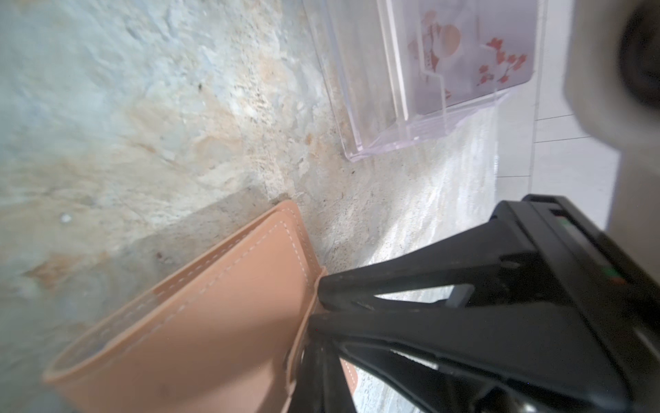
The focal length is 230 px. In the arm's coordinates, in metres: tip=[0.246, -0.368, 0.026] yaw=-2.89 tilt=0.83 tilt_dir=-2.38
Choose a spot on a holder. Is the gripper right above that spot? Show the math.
Holder: pixel (214, 321)
Where the gripper would land: (305, 337)
Gap right in the picture: about -0.037 m
Gap up in the picture: about 0.020 m
Picture right, in the arm's axes = (cos(yaw), sin(yaw)) = (cos(-2.89), sin(-2.89)) = (-0.969, -0.249)
Picture up, in the arm's axes = (-sin(yaw), cos(yaw)) = (0.249, -0.969)
Move = gap right * picture right + gap up * picture up = -0.037 * (-0.969, -0.249) + 0.020 * (0.249, -0.969) = (0.041, -0.010) m
Target = tip + move = (0.246, -0.368) + (0.041, -0.010) = (0.287, -0.378) m
Distance to move = sqrt(0.041^2 + (-0.010)^2) = 0.042 m
Lined up (within 0.02 m)? 0.042 >= 0.02, so no
